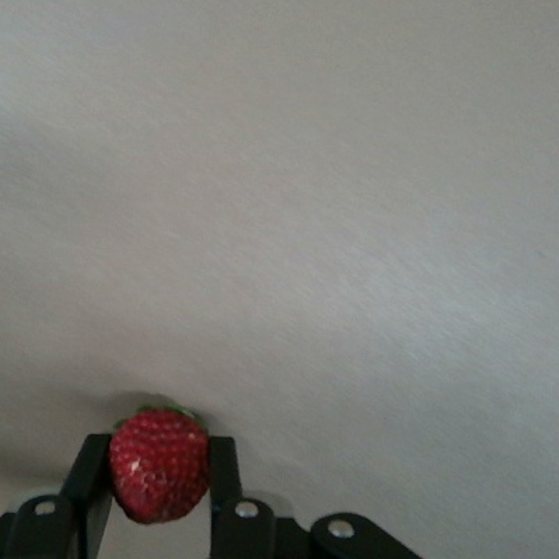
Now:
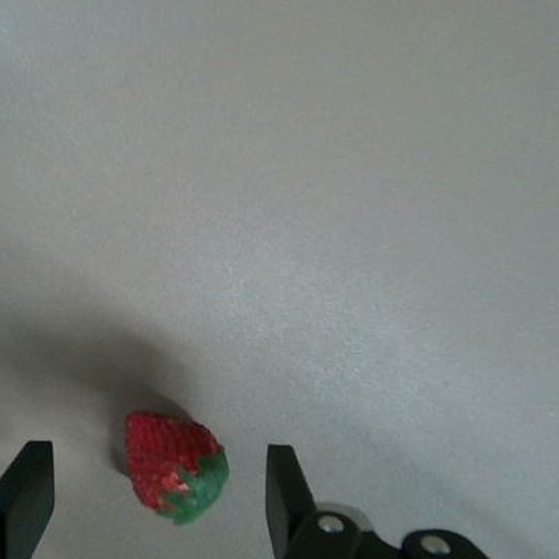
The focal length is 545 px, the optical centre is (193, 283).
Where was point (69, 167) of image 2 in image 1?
[35, 73]
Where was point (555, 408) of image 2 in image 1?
out of view
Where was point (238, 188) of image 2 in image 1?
[232, 59]
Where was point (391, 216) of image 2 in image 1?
[427, 58]
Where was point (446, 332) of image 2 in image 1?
[528, 188]
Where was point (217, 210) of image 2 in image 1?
[213, 90]
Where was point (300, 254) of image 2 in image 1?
[322, 123]
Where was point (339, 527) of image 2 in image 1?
on the gripper
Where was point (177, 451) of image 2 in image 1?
moved
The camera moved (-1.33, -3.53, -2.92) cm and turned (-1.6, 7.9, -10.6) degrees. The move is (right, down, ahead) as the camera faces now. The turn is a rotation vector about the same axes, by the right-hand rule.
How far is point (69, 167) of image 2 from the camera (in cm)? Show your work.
In image 1: (35, 73)
Lens distortion: small
With the camera's turn undone = (35, 73) rotated by (1.6, -7.9, 10.6) degrees = (-6, 11)
Parallax in y = 11 - 167 = -156 px
Pixels from centre = 11 - 283 = -272 px
Depth = (focal length × move down - pixels from centre × move ahead) / parallax = (545 × (-3.53) - (-272) × (-2.92)) / (-156) = (-1923.85 - 794.24) / (-156) = -2718.09 / (-156) = 17.4 cm
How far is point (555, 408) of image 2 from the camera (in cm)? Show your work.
In image 1: out of view, so can't triangulate
Estimated depth ≈ 22.1 cm
